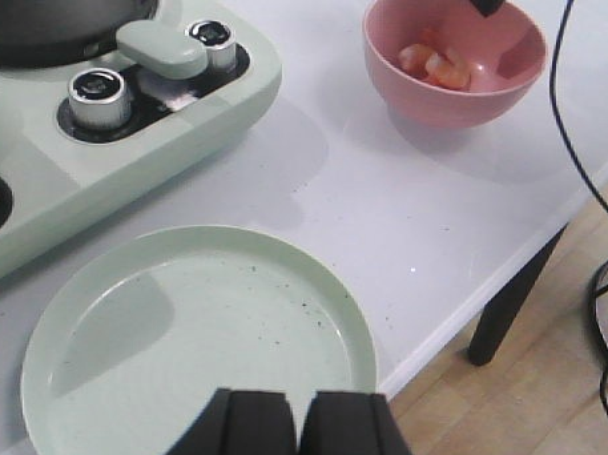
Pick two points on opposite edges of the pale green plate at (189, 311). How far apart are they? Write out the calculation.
Real size ~ 18.1 cm
Opposite edges: (22, 410), (341, 284)
Size in pixels = sqrt((341 - 22)**2 + (410 - 284)**2) = 343 px
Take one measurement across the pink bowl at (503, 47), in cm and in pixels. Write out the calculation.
Real size ~ 12.7 cm
Opposite edges: (366, 63), (543, 63)
Size in pixels = 543 - 366 = 177 px
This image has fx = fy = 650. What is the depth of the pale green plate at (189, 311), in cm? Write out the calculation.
Depth = focal length * real size / size in pixels = 650 * 18.1 / 343 = 34.3 cm
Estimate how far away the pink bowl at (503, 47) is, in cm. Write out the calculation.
Depth = focal length * real size / size in pixels = 650 * 12.7 / 177 = 46.6 cm
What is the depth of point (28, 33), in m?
0.426
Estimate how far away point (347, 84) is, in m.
0.520
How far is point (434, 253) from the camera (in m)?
0.427
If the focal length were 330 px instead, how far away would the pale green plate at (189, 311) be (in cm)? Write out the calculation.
Depth = focal length * real size / size in pixels = 330 * 18.1 / 343 = 17.4 cm
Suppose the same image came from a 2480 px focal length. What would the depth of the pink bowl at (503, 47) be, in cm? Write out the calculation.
Depth = focal length * real size / size in pixels = 2480 * 12.7 / 177 = 177.9 cm
